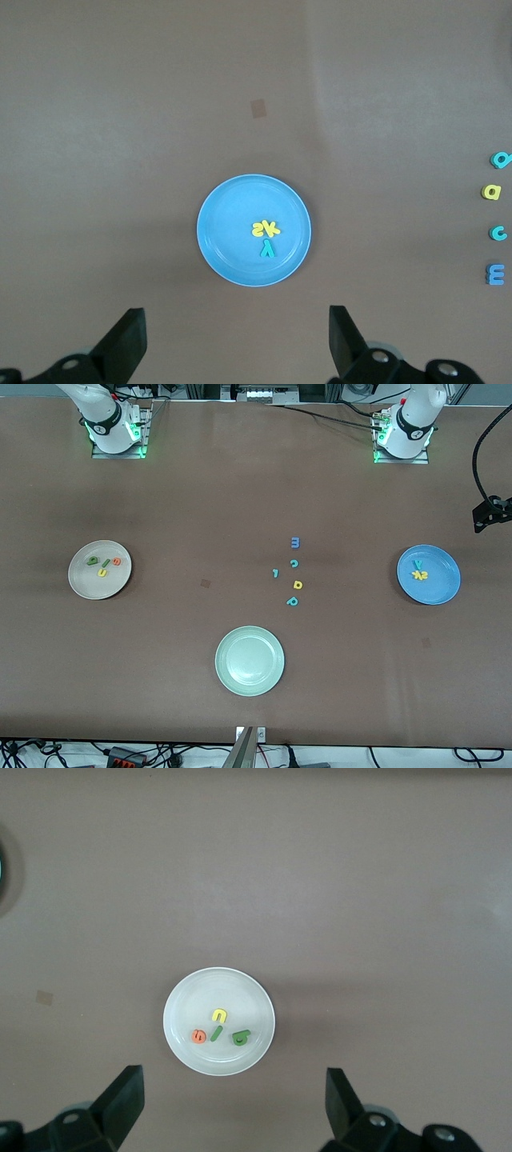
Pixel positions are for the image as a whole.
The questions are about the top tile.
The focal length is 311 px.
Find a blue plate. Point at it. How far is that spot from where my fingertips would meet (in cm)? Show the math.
Where the fingertips would meet: at (239, 312), depth ≈ 16.4 cm
Blue plate: at (228, 259), depth ≈ 56.1 cm
Forward = object depth − fingertip depth = 56.1 − 16.4 = 39.7 cm
Right of the fingertips ≈ -4.4 cm
Down from the fingertips ≈ 5.4 cm
Total distance = √(forward² + right² + down²) = √(39.7² + (-4.4)² + 5.4²) = 40.3 cm
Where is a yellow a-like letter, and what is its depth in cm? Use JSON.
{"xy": [492, 193], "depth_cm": 52.0}
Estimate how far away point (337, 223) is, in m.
0.546
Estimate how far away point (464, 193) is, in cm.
52.4
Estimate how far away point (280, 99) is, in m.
0.531
